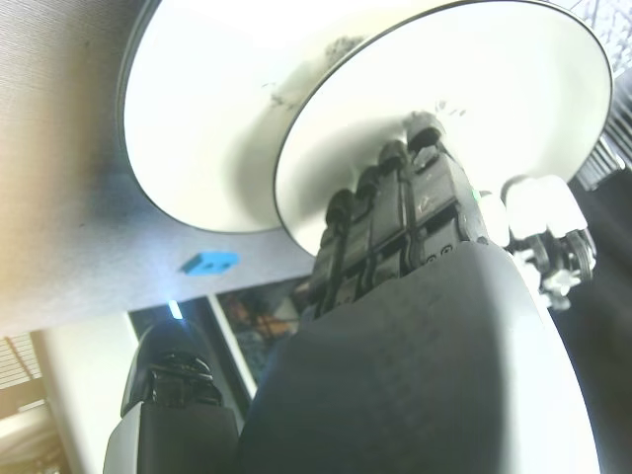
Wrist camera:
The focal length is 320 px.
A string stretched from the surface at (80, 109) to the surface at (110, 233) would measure 0.090m.
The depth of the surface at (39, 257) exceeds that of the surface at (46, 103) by 0.066m.
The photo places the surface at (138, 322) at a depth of 0.502m.
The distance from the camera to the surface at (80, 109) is 0.111m.
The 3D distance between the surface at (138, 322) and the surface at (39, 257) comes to 0.380m.
